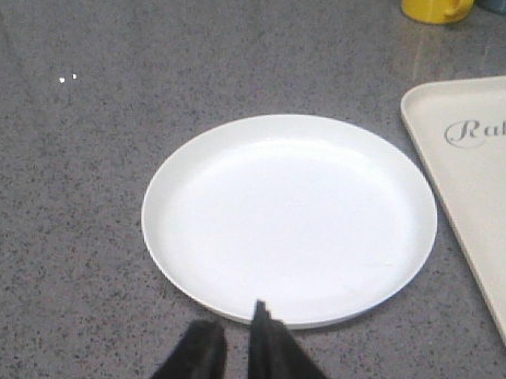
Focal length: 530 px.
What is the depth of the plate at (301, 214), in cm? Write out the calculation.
Physical size ≈ 18.3 cm
Edge pixels: (144, 202), (433, 238)
Size in the image = √((433 − 144)² + (238 − 202)²) = 291 px
Depth = focal length × physical size / size in the image = 530 × 18.3 / 291 = 33.3 cm
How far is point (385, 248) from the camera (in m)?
0.339
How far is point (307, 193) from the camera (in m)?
0.378
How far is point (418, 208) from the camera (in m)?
0.347
